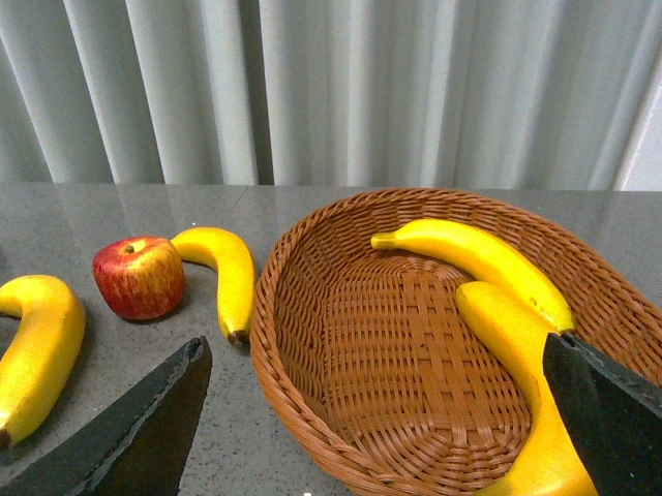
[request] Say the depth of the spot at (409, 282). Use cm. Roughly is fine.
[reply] Approximately 38 cm.
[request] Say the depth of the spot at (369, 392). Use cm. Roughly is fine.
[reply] Approximately 27 cm.
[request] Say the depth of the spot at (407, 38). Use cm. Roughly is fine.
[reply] Approximately 56 cm.
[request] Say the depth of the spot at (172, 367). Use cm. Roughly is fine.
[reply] Approximately 9 cm.
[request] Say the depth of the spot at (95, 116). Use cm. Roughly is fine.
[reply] Approximately 63 cm.
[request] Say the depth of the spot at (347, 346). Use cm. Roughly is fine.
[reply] Approximately 31 cm.
